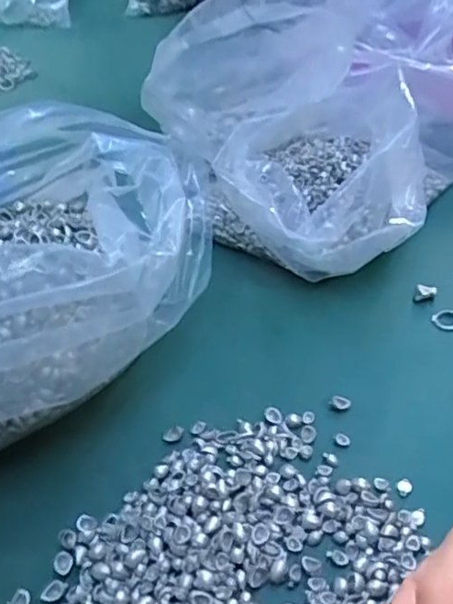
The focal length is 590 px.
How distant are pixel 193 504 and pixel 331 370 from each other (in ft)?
0.48

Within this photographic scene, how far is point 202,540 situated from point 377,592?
0.331ft

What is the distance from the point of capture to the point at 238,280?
536 mm

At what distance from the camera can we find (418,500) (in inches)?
14.25

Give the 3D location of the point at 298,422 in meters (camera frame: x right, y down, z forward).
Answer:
(0.050, 0.083, 0.410)

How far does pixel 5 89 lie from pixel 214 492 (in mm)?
777

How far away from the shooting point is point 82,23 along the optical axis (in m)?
1.20

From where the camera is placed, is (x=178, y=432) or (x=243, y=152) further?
(x=243, y=152)

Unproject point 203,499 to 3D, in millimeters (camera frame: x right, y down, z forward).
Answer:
(-14, 121, 362)

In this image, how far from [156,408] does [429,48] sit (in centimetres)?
48.1

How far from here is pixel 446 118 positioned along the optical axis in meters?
0.60

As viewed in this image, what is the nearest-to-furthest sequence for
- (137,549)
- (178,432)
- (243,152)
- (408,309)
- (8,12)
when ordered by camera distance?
(137,549), (178,432), (408,309), (243,152), (8,12)

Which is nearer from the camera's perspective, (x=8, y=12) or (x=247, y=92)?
(x=247, y=92)

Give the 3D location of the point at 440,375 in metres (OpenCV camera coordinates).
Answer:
(0.158, 0.054, 0.435)

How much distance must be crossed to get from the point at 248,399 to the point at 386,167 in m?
0.21

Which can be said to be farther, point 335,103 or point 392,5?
point 392,5

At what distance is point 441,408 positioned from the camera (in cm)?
41.1

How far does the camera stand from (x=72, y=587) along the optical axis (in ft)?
1.10

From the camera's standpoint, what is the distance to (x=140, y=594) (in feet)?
1.08

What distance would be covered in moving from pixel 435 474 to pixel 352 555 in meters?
0.08

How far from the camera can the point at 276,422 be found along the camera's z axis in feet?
1.35

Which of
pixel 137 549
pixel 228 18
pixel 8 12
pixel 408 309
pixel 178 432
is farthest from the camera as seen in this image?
pixel 8 12

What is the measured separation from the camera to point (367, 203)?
50.8 centimetres
